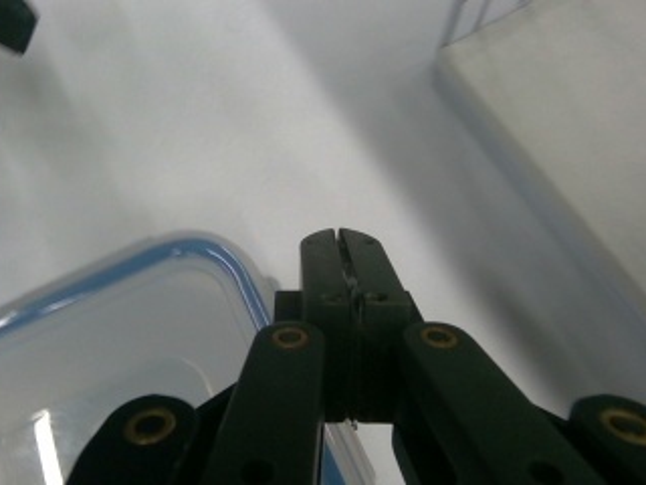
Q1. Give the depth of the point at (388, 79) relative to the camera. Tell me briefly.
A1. The range from the camera to the point at (388, 79) is 0.197 m.

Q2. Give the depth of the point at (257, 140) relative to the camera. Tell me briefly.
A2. The range from the camera to the point at (257, 140) is 0.189 m.

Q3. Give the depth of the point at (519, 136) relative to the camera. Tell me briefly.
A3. The range from the camera to the point at (519, 136) is 0.174 m.

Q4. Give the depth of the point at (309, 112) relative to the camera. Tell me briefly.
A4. The range from the camera to the point at (309, 112) is 0.193 m.

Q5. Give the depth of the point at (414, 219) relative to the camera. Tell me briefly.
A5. The range from the camera to the point at (414, 219) is 0.178 m.

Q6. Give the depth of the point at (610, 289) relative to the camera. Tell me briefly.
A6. The range from the camera to the point at (610, 289) is 0.169 m.

